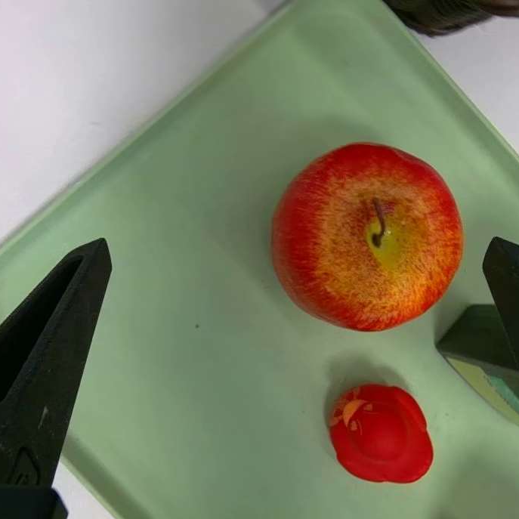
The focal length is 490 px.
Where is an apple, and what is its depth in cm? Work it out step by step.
Location: (368, 235)
Edge pixels: (282, 195), (451, 279)
Span in the image = √((451 − 282)² + (279 − 195)²) = 189 px
Real span ≈ 7.3 cm
Depth = focal length × real span / span in the image = 490 × 7.3 / 189 = 18.9 cm
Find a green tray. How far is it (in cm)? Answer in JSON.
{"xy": [220, 371], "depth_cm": 24.3}
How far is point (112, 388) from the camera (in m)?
0.237
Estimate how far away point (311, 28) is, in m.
0.256
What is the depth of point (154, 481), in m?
0.237
